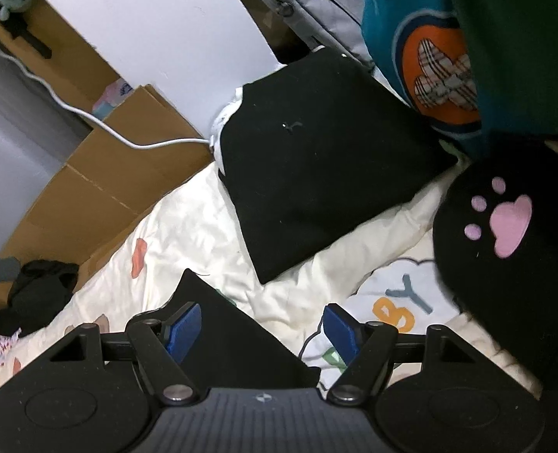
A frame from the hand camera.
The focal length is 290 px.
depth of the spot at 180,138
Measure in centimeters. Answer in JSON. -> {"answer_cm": 49.7}
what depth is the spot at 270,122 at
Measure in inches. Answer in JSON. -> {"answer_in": 15.1}
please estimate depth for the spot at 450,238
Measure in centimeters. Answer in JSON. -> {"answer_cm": 25.2}
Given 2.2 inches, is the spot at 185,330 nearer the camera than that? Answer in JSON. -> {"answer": false}
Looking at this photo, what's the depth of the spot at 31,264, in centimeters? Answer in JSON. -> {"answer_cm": 56.2}
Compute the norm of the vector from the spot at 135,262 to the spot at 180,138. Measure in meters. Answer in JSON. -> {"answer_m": 0.245}
